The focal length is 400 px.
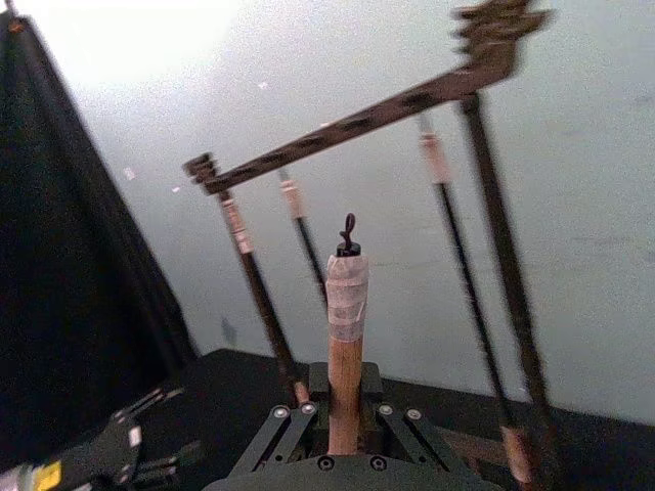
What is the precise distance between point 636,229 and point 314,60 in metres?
0.359

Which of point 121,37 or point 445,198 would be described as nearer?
point 445,198

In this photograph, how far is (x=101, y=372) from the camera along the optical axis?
946 millimetres

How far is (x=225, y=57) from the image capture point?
56.2 centimetres

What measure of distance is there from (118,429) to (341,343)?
0.378 m

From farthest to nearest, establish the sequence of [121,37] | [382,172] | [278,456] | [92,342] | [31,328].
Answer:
[92,342] → [31,328] → [121,37] → [382,172] → [278,456]

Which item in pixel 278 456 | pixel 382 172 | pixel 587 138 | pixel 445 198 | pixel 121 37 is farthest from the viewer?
pixel 121 37

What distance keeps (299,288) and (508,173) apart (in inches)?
14.98

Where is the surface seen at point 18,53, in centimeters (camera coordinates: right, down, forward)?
(-70.0, -44.1, 91.5)

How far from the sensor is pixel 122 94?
2.619 feet

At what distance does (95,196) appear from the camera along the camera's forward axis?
3.145ft

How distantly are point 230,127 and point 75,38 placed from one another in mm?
509

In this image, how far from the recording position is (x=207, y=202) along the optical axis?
0.742 meters

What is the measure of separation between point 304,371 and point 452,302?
0.347 m

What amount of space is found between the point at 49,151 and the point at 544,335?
3.470 feet

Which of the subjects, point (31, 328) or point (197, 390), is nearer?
point (197, 390)

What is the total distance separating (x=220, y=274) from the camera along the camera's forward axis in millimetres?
820

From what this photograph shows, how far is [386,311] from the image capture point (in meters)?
0.544

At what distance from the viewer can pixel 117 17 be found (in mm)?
703

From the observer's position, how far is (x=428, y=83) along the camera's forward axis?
206mm

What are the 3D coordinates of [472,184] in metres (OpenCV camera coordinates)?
(0.145, -0.060, 0.395)

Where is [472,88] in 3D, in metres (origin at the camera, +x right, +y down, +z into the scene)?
(0.071, -0.076, 0.192)

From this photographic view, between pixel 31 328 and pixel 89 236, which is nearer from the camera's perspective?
pixel 31 328
